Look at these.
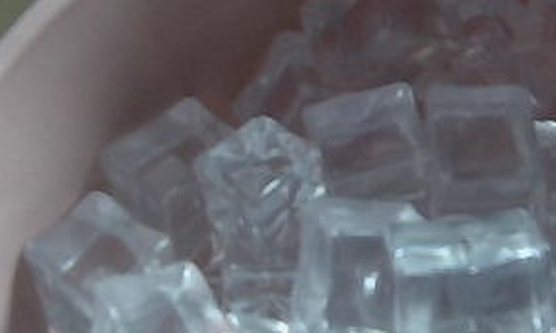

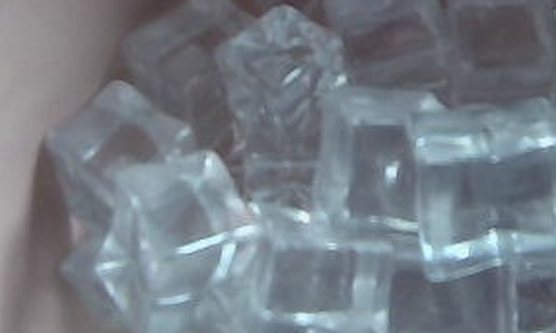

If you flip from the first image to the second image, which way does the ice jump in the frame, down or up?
up

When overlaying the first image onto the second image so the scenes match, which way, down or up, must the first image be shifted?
up

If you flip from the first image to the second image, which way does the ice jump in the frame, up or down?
up

